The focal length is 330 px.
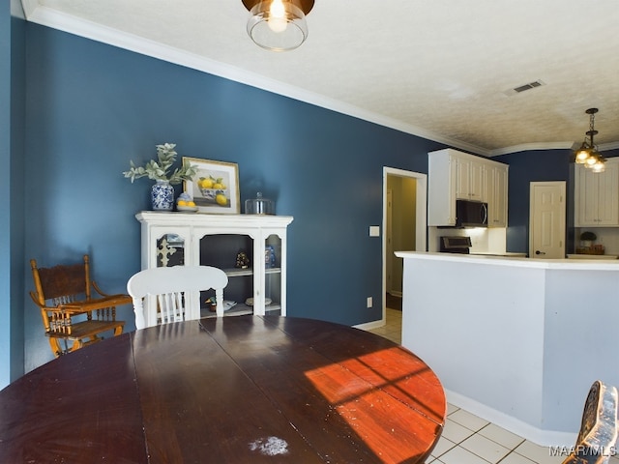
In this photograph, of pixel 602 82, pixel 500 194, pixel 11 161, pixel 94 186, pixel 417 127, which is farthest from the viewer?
pixel 500 194

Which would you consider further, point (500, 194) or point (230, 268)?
point (500, 194)

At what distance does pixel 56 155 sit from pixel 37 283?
0.88 meters

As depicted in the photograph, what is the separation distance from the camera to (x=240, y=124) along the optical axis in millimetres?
3053

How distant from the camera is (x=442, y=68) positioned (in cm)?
282

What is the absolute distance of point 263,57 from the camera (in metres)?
2.74

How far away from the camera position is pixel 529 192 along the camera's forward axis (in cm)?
533

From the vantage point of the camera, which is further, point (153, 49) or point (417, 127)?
point (417, 127)

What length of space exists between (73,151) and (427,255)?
2.63 m

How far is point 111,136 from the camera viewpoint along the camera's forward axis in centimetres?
241

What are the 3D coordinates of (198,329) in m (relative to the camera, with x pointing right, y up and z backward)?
(-0.46, -0.40, -1.36)

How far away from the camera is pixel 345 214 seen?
3811 millimetres

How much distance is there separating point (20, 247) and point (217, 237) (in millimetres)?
1193

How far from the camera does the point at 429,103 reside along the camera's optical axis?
3623mm

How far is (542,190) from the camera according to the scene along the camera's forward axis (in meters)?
5.27

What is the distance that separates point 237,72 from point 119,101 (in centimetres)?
103

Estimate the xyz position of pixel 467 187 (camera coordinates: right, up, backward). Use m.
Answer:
(2.31, 0.66, -4.81)

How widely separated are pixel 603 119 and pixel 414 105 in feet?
7.98

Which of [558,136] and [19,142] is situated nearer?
[19,142]

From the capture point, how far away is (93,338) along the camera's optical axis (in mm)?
2145

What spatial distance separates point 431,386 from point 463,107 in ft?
12.0

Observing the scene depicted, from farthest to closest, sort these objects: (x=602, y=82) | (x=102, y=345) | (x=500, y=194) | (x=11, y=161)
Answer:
1. (x=500, y=194)
2. (x=602, y=82)
3. (x=11, y=161)
4. (x=102, y=345)

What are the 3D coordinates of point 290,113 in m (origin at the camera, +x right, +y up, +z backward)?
(-0.19, 1.21, -3.37)
